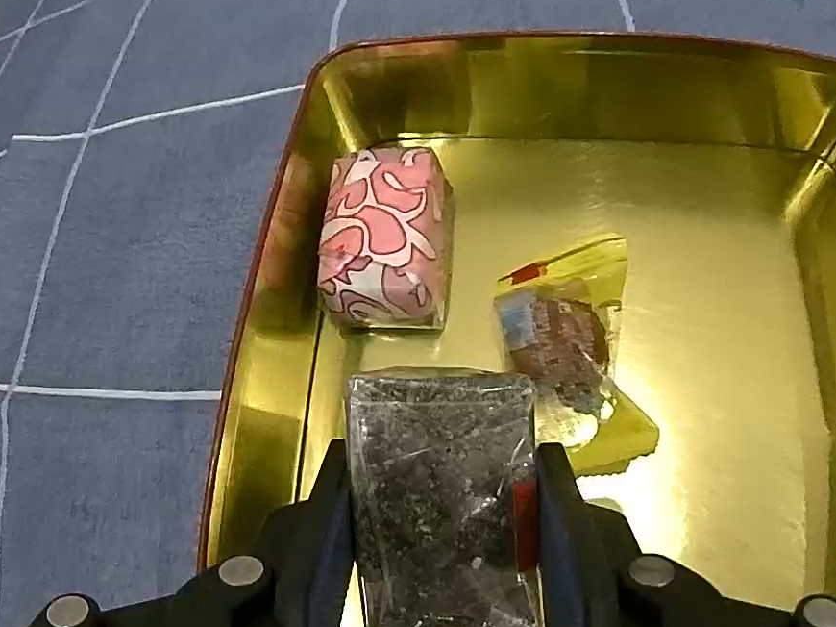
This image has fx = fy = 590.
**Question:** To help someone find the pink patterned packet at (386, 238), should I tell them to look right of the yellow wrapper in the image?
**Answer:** no

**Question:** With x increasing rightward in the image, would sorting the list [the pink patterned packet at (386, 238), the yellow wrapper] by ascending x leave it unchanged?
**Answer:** yes

